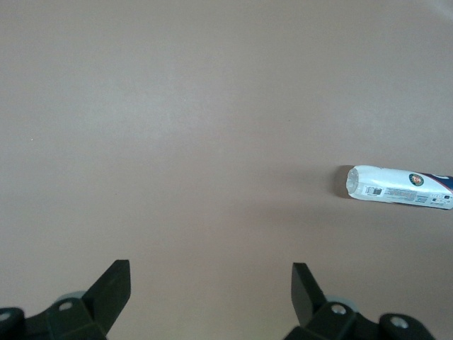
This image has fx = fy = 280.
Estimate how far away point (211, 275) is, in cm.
66.4
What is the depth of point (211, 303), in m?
0.672
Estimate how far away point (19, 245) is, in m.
0.664
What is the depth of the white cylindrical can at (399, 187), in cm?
60.4
